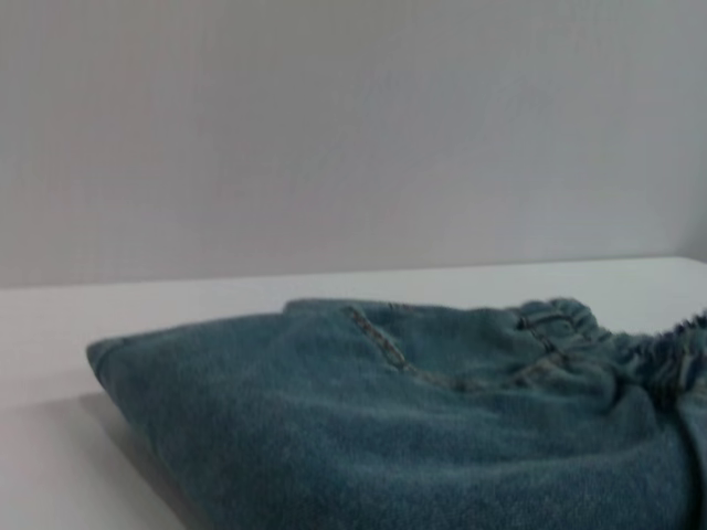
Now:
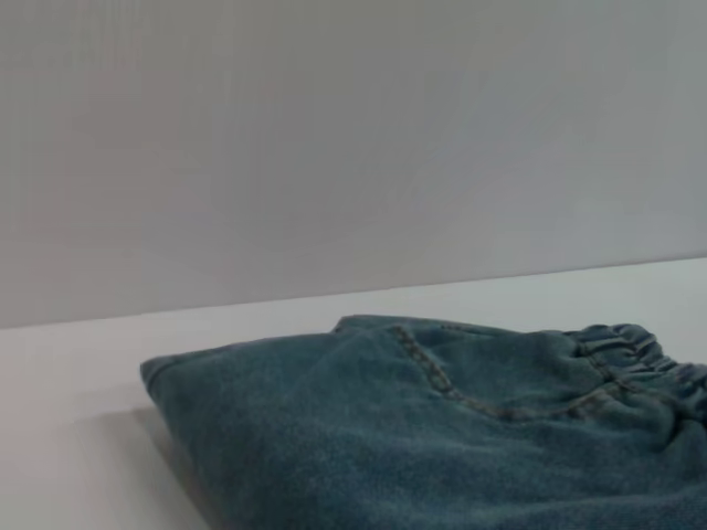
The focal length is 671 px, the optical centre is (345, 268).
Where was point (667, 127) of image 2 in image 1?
[631, 127]
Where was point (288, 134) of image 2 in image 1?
[256, 122]
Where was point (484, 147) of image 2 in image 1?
[449, 141]
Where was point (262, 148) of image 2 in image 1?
[230, 135]
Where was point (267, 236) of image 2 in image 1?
[236, 222]
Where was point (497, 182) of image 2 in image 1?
[463, 176]
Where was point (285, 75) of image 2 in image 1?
[252, 65]
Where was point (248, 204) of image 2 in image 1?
[216, 190]
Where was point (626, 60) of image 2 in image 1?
[588, 60]
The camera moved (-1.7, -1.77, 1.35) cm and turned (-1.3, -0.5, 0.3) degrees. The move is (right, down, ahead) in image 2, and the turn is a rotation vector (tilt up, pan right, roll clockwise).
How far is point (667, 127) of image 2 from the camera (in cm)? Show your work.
In image 1: (631, 127)
Lens distortion: small
Without the rotation = (631, 127) rotated by (1.3, 0.5, -0.3) degrees = (639, 109)
Shift in x = 639 - 667 = -28 px
Pixels from centre = 639 - 345 = 294 px
Depth = (focal length * move right - pixels from centre * move ahead) / shift = (671 * (-1.7) - 294 * 1.35) / (-28) = (-1140.7 - 396.9) / (-28) = -1537.6 / (-28) = 54.9 cm
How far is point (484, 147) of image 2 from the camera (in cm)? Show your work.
In image 1: (449, 141)
Lens distortion: small
Without the rotation = (449, 141) rotated by (1.3, 0.5, -0.3) degrees = (455, 124)
Shift in x = 455 - 484 = -29 px
Pixels from centre = 455 - 345 = 110 px
Depth = (focal length * move right - pixels from centre * move ahead) / shift = (671 * (-1.7) - 110 * 1.35) / (-29) = (-1140.7 - 148.5) / (-29) = -1289.2 / (-29) = 44.5 cm
